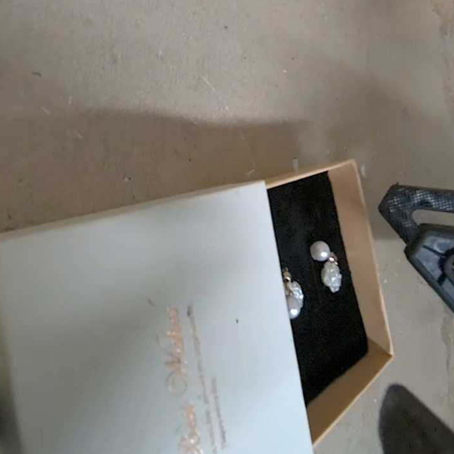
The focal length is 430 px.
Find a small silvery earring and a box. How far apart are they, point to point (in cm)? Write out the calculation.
Small silvery earring: at (322, 252), depth ≈ 18.5 cm
Box: at (143, 372), depth ≈ 10.6 cm
Offset across the image ≈ 6.9 cm
Depth offset = 18.5 - 10.6 = 7.9 cm
Distance = √(offset across the image² + depth offset²) = √(6.9² + 7.9²) = 10.5 cm
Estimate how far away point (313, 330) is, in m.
0.179
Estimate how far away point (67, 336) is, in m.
0.094
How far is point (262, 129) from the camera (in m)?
0.208
